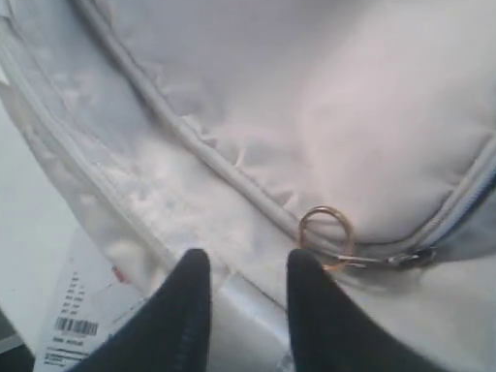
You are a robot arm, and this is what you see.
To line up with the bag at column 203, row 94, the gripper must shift left.
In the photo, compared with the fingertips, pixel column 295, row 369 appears lower.
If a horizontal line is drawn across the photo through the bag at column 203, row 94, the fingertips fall below it.
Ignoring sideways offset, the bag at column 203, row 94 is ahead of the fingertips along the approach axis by 20.2 centimeters.
